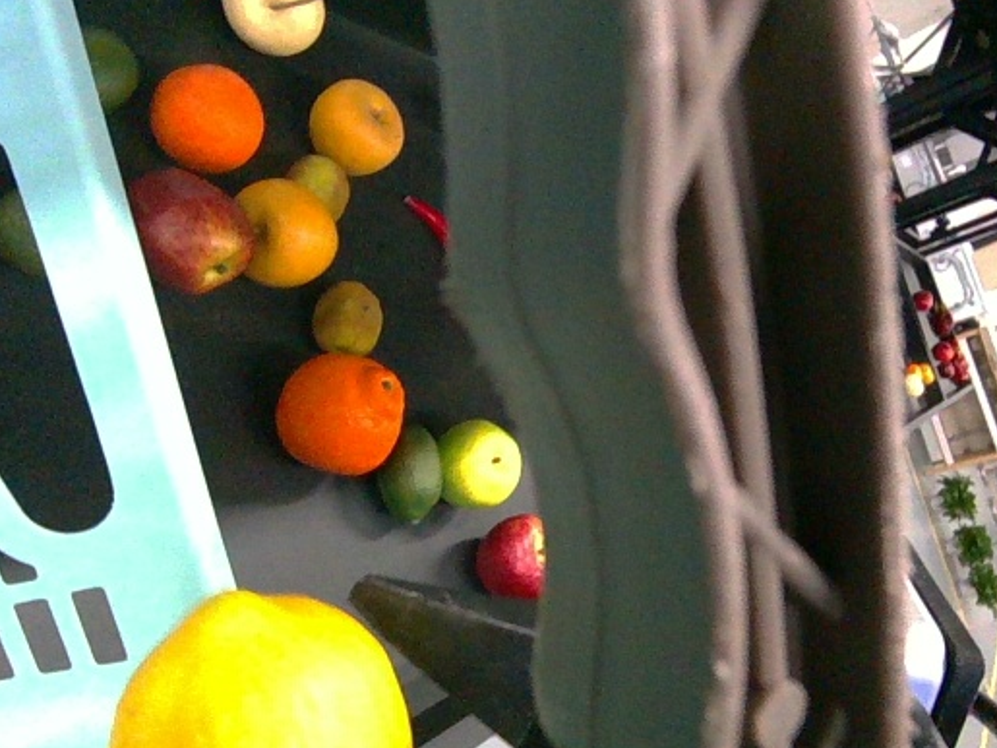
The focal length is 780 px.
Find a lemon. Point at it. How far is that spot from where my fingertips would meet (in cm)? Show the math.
Where the fingertips would meet: at (652, 583), depth ~ 10.2 cm
Lemon: at (481, 456), depth ~ 65.1 cm
Ahead = object depth - fingertip depth = 65.1 - 10.2 = 54.9 cm
Right of the fingertips ~ -9.6 cm
Down from the fingertips ~ 0.9 cm
Straight-line distance = sqrt(ahead**2 + right**2 + down**2) = sqrt(54.9**2 + (-9.6)**2 + 0.9**2) = 55.7 cm
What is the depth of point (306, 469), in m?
0.576
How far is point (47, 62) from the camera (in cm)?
17.4
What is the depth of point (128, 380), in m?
0.191
